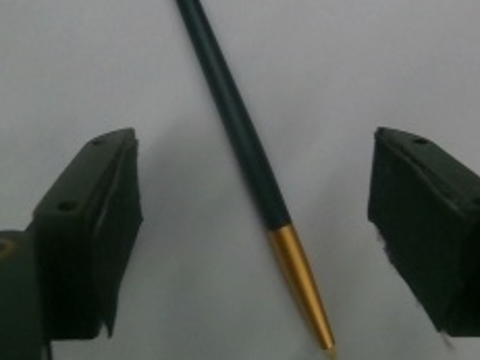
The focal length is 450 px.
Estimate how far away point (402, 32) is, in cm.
14.8
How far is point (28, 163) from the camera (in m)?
0.123
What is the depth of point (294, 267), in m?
0.129
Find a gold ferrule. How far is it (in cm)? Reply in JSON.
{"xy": [283, 236], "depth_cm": 12.9}
